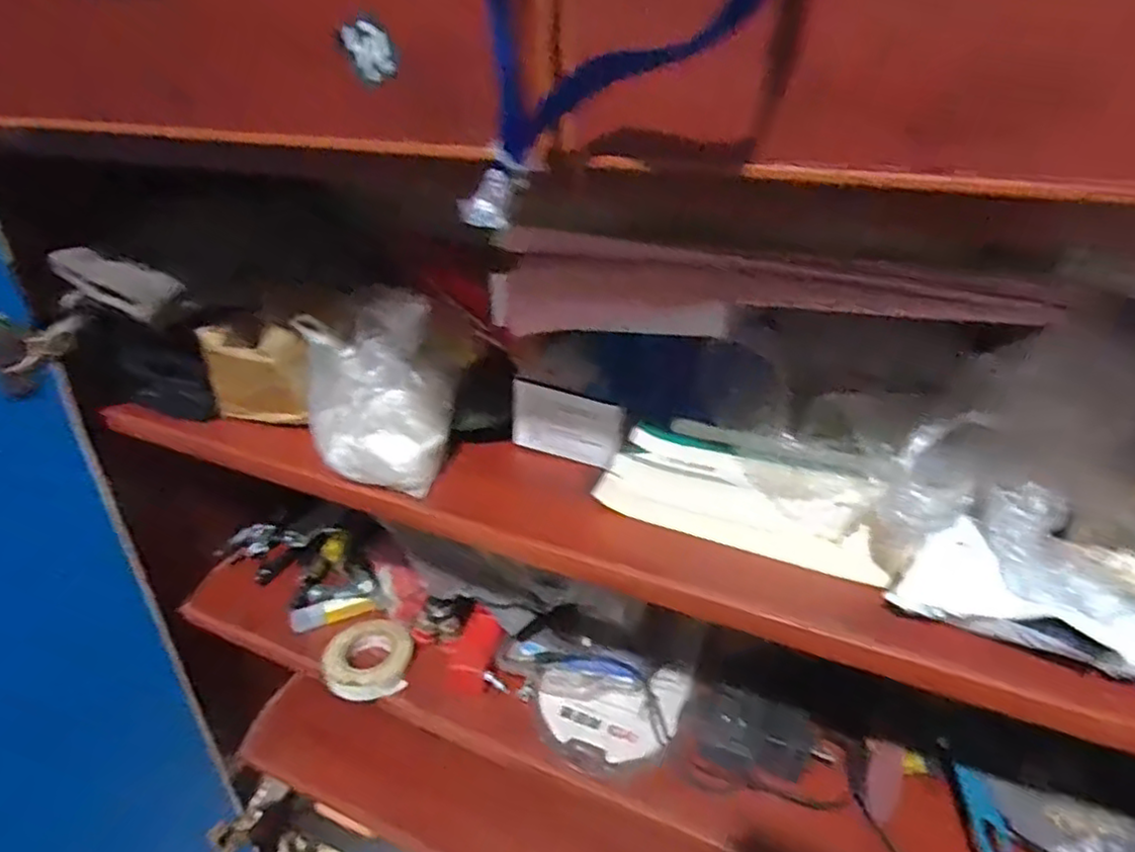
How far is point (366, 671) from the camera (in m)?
0.623
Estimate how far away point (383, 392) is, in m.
0.449
